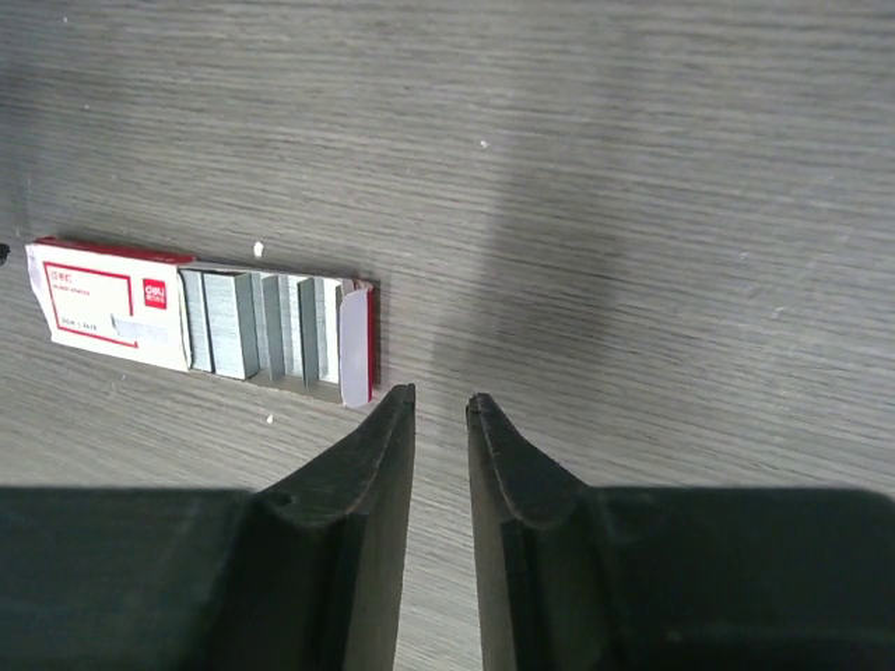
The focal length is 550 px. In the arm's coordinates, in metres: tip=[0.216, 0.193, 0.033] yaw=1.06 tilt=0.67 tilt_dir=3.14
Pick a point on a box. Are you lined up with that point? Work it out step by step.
Box: pixel (290, 332)
Going straight down, the gripper lands at: (463, 376)
Gap right in the picture: about -0.059 m
Gap up in the picture: about 0.009 m
Picture right, in the arm's axes = (cos(yaw), sin(yaw)) = (cos(1.06), sin(1.06)) = (0.489, 0.872)
Picture up, in the arm's axes = (-sin(yaw), cos(yaw)) = (-0.872, 0.489)
Move = gap right * picture right + gap up * picture up = -0.059 * (0.489, 0.872) + 0.009 * (-0.872, 0.489) = (-0.037, -0.047) m
Goal = tip + move = (0.216, 0.193) + (-0.037, -0.047) = (0.179, 0.146) m
Length of the move = sqrt((-0.037)^2 + (-0.047)^2) = 0.060 m
Lined up (within 0.02 m)? 0.060 >= 0.02, so no
